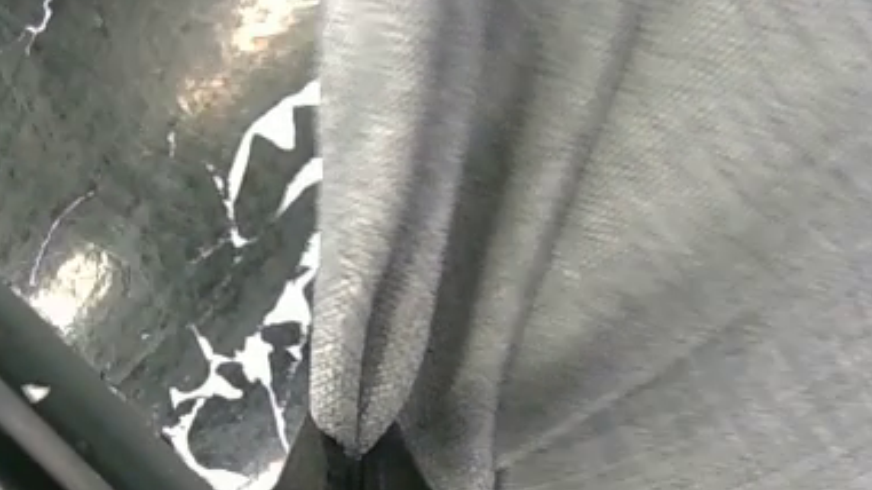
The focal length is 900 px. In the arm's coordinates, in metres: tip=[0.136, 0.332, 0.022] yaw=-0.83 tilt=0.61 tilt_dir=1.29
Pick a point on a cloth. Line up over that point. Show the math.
Cloth: pixel (708, 67)
Spot straight below the gripper: (377, 408)
Gap right in the picture: about 0.048 m
Gap up in the picture: about 0.060 m
Picture right, in the arm's axes = (cos(yaw), sin(yaw)) = (cos(-0.83), sin(-0.83)) = (0.675, -0.738)
Picture up, in the arm's axes = (-sin(yaw), cos(yaw)) = (0.738, 0.675)
Move = gap right * picture right + gap up * picture up = 0.048 * (0.675, -0.738) + 0.060 * (0.738, 0.675) = (0.077, 0.005) m
Goal = tip + move = (0.136, 0.332) + (0.077, 0.005) = (0.213, 0.337) m
Length of the move = sqrt(0.077^2 + 0.005^2) = 0.077 m
Already lined up (within 0.02 m)? 0.077 >= 0.02, so no
